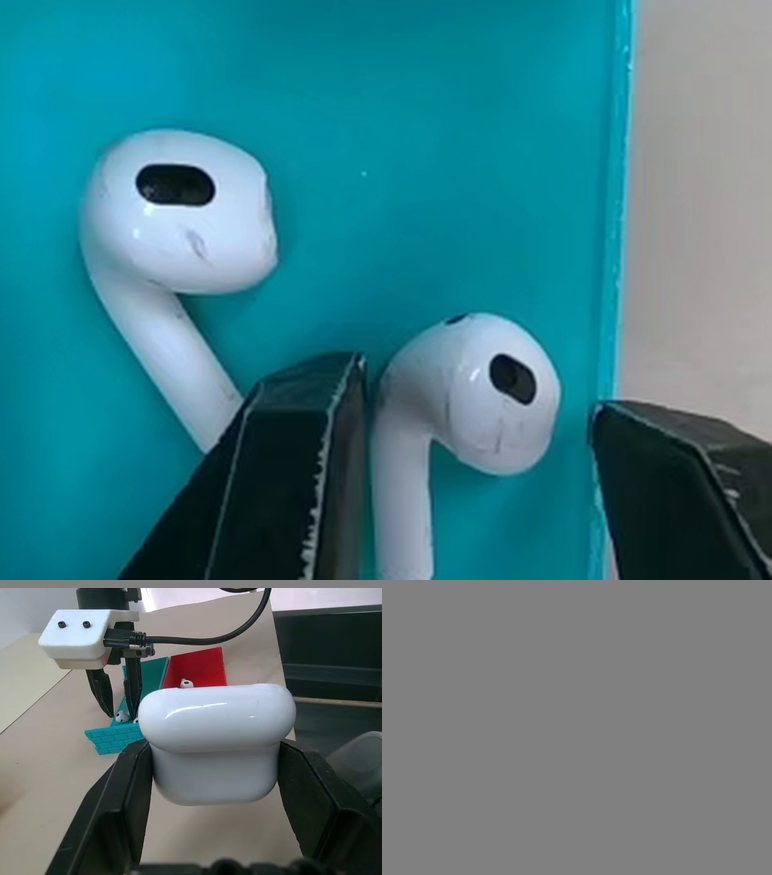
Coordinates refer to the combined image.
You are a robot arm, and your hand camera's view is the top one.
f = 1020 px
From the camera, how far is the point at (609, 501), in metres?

0.091

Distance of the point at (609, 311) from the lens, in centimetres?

10.5

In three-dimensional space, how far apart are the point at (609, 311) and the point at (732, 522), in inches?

1.5

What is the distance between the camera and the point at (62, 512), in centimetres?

10.0

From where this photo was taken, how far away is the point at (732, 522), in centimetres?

6.9

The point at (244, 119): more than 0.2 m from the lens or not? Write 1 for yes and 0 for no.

0

